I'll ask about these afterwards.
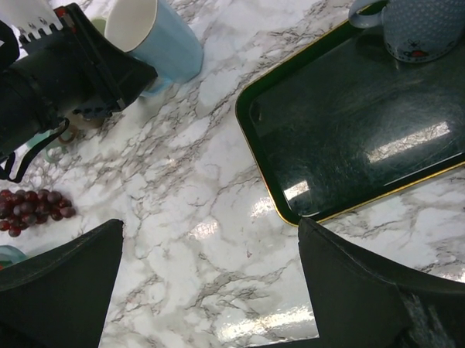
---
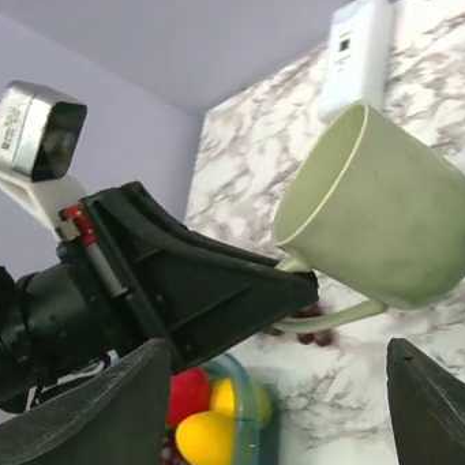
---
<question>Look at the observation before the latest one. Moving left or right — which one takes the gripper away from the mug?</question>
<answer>right</answer>
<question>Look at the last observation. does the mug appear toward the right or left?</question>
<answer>right</answer>
